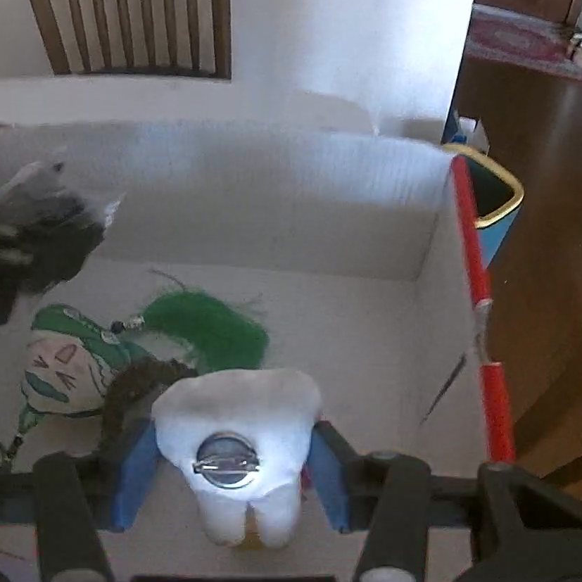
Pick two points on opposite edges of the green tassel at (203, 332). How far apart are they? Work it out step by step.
True span ≈ 3.8 cm
Endpoints: (191, 355), (222, 301)
Apparent span = √((222 - 191)² + (355 - 301)²) = 62 px
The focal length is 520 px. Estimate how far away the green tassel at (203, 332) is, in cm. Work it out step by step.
Depth = focal length × true span / apparent span = 520 × 3.8 / 62 = 31.9 cm
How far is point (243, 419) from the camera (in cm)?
13.3
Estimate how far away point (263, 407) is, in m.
0.134
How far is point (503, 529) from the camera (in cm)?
6.6
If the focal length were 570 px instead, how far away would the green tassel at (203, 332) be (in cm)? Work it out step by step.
Depth = focal length × true span / apparent span = 570 × 3.8 / 62 = 34.9 cm
